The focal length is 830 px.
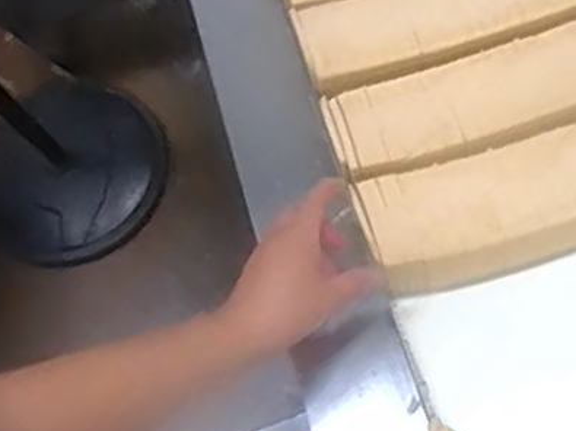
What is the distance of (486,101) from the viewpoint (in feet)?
2.08

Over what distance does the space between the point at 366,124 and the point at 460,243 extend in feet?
0.43

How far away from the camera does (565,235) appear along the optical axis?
58.4 centimetres

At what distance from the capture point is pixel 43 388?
1.421 ft

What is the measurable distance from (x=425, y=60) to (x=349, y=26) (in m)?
0.07

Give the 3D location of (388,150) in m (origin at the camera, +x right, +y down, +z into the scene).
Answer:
(0.078, -0.050, 0.632)

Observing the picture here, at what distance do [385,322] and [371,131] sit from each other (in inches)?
5.86

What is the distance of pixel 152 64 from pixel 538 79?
4.317 ft

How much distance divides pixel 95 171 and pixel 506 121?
132.2cm

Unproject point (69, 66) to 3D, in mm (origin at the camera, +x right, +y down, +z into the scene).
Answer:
(-457, -319, 1843)

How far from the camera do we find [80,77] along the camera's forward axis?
1865 millimetres

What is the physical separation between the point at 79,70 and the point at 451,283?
4.675 ft

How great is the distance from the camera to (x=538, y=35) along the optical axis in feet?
2.15

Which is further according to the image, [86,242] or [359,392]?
[86,242]

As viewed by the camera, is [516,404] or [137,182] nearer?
[516,404]

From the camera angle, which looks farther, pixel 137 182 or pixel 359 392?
pixel 137 182

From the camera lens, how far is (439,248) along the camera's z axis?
1.892 ft

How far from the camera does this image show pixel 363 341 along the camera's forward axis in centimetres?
60.8

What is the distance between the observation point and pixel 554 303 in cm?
65.8

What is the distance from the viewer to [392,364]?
598 mm

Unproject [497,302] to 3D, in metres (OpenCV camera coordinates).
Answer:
(0.172, 0.071, 0.660)
